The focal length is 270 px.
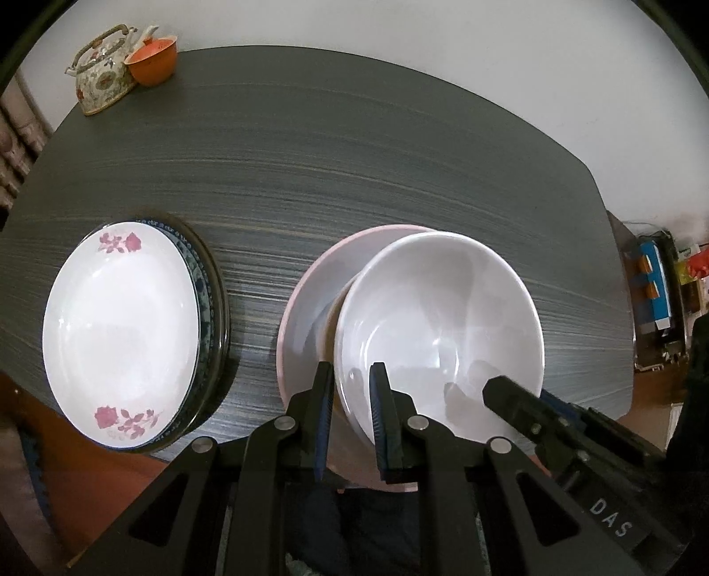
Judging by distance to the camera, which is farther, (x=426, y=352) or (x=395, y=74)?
(x=395, y=74)

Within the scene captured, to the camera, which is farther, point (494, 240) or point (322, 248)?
point (494, 240)

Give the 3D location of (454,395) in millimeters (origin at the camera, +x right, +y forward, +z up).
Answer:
(66, 164, -62)

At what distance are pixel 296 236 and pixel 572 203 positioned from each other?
0.49 meters

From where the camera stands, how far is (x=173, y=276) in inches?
6.72

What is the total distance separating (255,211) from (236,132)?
114 mm

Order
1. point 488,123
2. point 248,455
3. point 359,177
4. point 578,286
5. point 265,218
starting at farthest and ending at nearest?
point 488,123 > point 578,286 > point 359,177 > point 265,218 > point 248,455

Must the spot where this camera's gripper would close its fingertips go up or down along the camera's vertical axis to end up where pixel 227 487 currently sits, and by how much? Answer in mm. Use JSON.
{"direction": "down", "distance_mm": 21}

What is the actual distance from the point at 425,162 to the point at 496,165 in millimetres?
130

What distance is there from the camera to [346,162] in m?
0.25

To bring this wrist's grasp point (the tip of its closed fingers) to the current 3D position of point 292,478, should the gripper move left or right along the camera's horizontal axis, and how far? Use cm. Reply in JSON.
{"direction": "left", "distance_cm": 1.7}

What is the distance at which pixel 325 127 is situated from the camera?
0.847 feet

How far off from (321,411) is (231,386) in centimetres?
12.7

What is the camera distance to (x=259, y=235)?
213 mm

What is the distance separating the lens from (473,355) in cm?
16.3

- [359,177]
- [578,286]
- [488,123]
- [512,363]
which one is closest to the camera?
[512,363]

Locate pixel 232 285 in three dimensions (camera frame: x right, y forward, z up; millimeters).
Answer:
(-95, 199, 12)

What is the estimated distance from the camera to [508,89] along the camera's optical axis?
33.4cm

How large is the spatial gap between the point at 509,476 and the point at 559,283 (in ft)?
1.11

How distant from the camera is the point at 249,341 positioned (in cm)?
19.2

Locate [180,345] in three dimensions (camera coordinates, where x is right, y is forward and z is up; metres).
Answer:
(-0.129, 0.170, -0.033)

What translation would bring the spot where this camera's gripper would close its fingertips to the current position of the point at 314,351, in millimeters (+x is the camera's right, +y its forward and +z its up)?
(-22, 23, 6)

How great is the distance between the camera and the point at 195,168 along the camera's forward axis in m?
0.21

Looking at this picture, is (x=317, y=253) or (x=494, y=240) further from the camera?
(x=494, y=240)

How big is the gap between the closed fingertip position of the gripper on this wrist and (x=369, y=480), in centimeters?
7.4

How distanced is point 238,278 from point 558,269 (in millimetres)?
381

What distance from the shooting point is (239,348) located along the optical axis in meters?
0.19
